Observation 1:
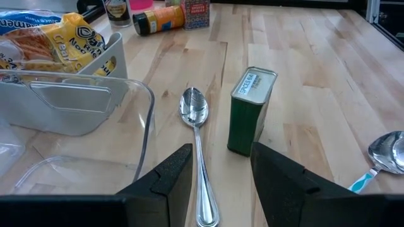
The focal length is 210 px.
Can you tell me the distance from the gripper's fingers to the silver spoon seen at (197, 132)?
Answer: 14.8 cm
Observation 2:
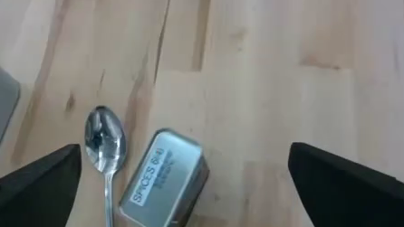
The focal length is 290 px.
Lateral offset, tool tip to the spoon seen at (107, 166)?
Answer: left by 5.6 cm
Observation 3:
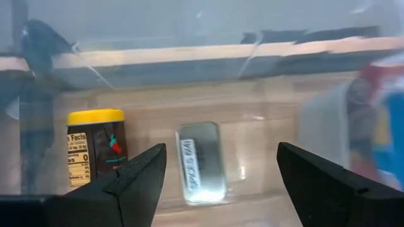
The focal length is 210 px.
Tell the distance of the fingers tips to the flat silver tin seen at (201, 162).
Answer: 12.3 cm
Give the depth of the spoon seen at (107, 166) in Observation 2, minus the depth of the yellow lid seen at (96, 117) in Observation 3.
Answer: 7.6 cm
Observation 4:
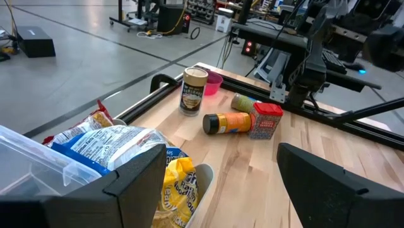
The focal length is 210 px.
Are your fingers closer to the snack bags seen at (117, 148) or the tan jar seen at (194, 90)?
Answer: the snack bags
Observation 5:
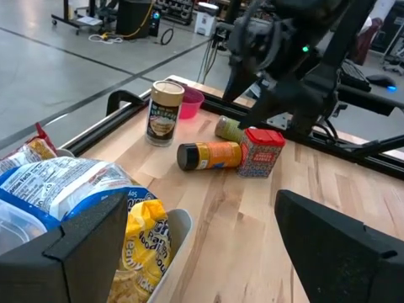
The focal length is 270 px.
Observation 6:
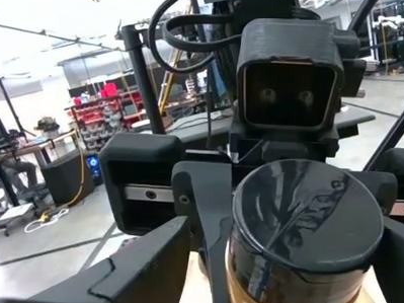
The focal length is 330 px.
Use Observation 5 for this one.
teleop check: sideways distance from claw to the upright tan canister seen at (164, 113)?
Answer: left by 3.5 cm
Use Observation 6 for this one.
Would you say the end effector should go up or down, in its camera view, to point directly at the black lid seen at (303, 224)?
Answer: up
